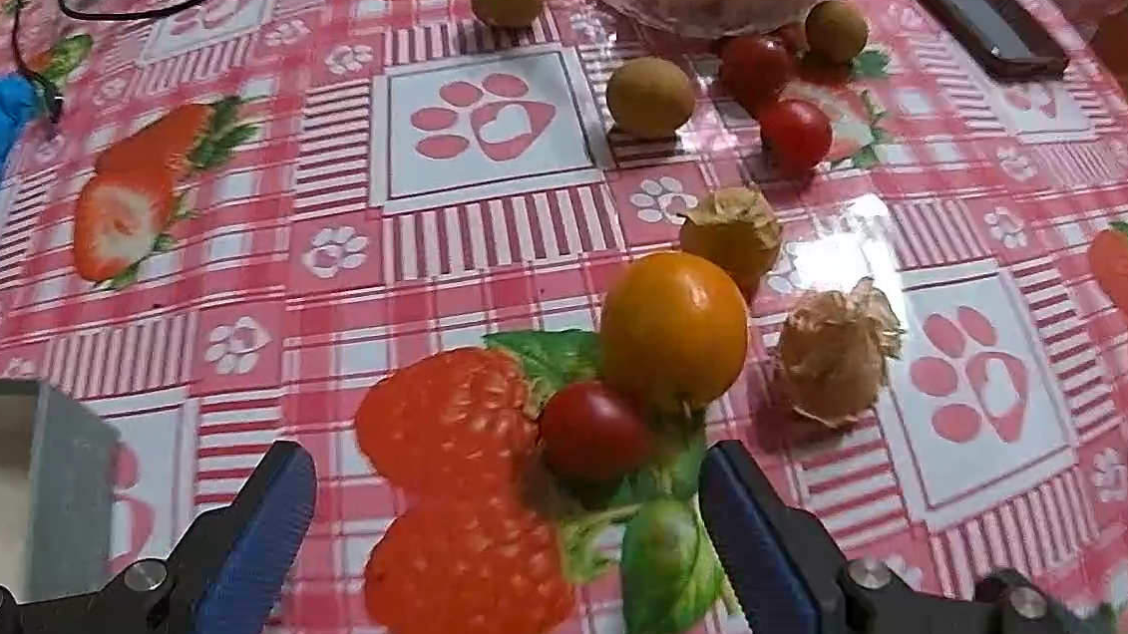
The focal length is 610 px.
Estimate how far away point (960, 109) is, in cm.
18.9
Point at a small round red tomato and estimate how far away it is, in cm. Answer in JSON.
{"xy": [595, 436], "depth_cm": 12.4}
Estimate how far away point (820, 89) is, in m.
0.195
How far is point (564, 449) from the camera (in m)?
0.127
